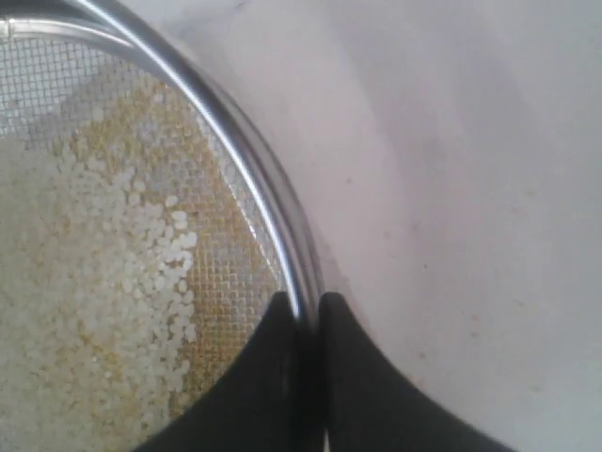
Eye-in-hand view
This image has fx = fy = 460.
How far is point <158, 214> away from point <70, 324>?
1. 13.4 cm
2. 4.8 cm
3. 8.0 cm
2
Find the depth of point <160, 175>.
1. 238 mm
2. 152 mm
2
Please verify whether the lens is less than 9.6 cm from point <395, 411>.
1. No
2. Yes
2
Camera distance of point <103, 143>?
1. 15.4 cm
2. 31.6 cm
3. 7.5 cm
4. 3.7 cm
1
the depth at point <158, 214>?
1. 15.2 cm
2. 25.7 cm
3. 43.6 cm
1
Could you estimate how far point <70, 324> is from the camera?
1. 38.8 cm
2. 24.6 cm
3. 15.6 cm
3
